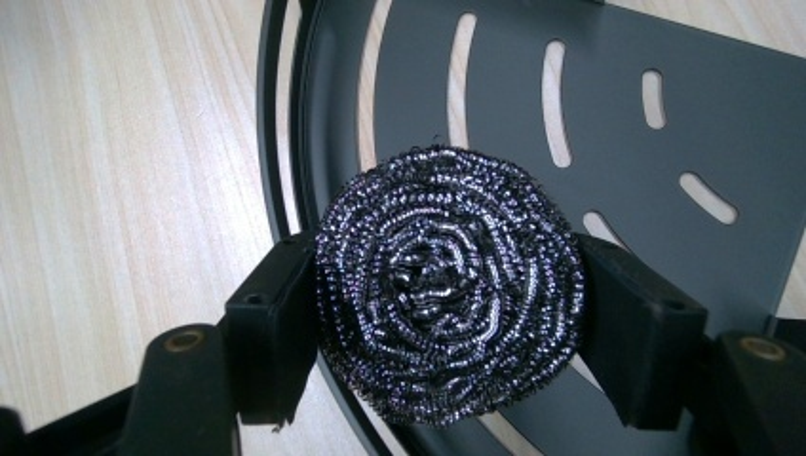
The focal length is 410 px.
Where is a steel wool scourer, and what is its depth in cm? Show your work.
Position in the image: (449, 280)
Opposite edges: (402, 152), (488, 410)
Apparent span = sqrt((488 - 402)**2 + (410 - 152)**2) = 272 px
Physical span ~ 4.9 cm
Depth = focal length * physical span / apparent span = 410 * 4.9 / 272 = 7.4 cm
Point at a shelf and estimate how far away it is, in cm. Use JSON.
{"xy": [723, 114], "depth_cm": 16.1}
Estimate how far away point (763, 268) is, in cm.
15.2
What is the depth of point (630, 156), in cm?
16.4
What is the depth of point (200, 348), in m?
0.063
